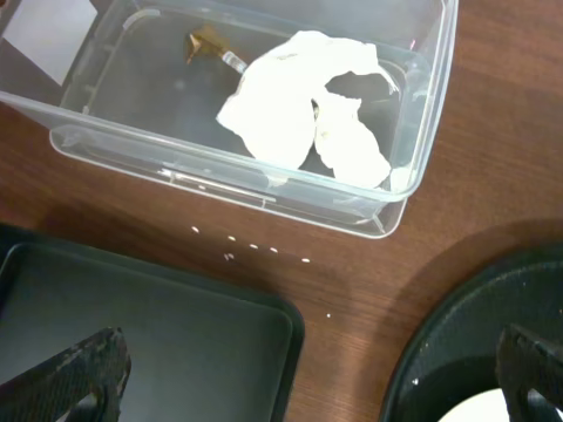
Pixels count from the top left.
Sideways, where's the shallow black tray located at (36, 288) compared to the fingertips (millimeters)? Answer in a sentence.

Measured sideways from the fingers, the position of the shallow black tray located at (36, 288) is 233 mm to the left.

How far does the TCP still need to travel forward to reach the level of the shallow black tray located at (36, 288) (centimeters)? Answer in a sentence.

The approach depth from the fingertips to the shallow black tray located at (36, 288) is about 18.4 cm.

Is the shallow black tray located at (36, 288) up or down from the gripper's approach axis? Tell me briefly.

Move down.

